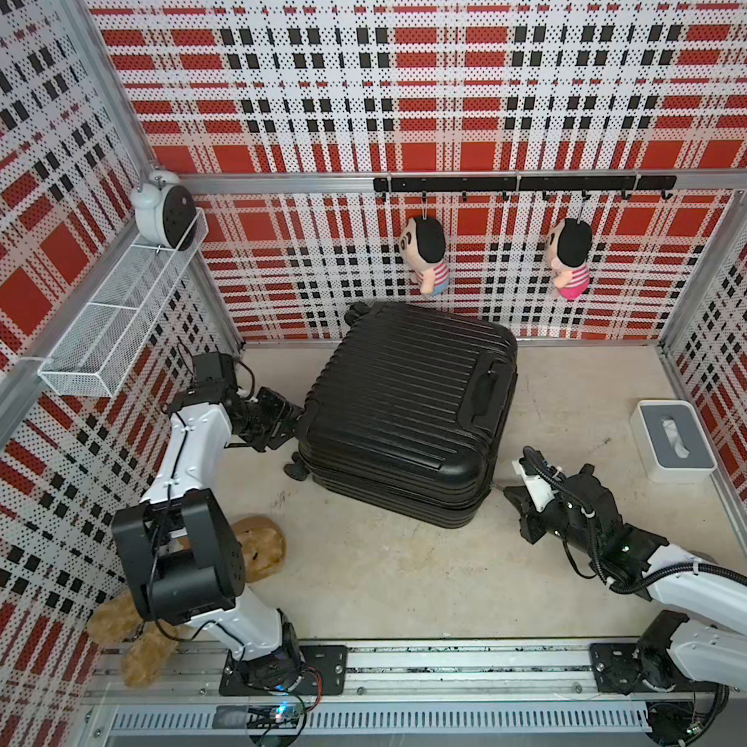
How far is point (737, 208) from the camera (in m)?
0.948
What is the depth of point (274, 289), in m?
1.153
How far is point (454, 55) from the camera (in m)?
0.764
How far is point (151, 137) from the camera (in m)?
0.861
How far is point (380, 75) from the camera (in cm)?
78.6
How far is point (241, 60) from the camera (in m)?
0.768
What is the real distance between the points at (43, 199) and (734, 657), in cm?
112.1
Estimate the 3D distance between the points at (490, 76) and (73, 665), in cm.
117.6
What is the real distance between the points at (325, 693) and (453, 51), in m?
1.069
